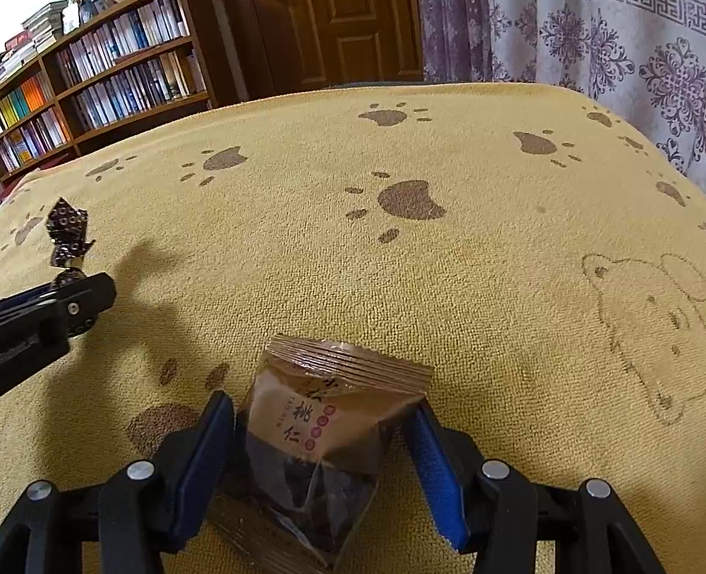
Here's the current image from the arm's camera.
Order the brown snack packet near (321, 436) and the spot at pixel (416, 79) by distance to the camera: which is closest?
The brown snack packet near (321, 436)
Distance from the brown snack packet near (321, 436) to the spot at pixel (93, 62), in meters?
1.872 meters
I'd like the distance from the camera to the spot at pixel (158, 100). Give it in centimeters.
130.7 centimeters
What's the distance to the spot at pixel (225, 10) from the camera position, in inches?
46.2 inches
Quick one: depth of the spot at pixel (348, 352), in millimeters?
121 millimeters
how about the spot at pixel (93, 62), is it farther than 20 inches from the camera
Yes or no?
Yes
